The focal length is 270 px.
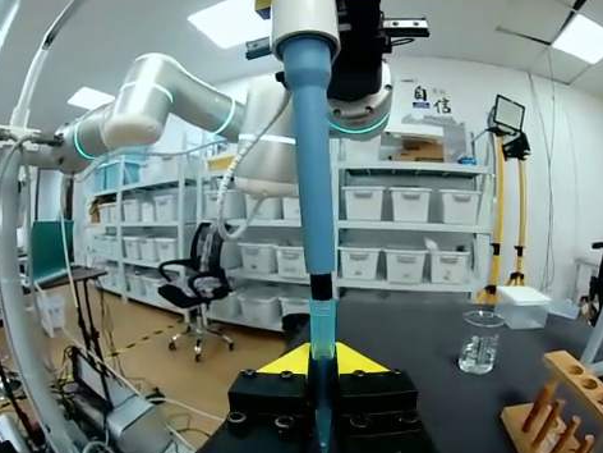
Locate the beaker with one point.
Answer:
(478,339)

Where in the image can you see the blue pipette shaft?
[308,154]

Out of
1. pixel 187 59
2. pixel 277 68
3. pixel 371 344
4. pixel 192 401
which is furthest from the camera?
pixel 277 68

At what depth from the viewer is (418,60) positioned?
2.099 m

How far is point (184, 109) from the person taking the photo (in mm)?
512

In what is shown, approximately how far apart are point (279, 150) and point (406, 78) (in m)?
2.445

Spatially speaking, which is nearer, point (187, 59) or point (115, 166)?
point (187, 59)

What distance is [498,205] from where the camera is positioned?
4.597 ft

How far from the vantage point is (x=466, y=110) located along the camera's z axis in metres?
1.973

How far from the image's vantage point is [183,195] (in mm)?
2295

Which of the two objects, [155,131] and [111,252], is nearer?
[155,131]

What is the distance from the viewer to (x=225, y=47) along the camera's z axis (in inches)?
82.66

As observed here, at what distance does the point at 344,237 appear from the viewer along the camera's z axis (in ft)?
7.261

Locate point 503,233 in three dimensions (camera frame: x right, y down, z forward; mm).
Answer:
(1739, 26, 1852)

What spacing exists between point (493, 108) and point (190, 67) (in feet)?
9.510

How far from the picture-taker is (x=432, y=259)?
1.656 meters

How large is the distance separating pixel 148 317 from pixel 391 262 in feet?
7.696

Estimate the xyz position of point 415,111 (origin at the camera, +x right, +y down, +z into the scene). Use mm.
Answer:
(1007, -1060, 2134)

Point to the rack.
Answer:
(575,425)

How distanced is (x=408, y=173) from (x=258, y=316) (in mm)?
1648
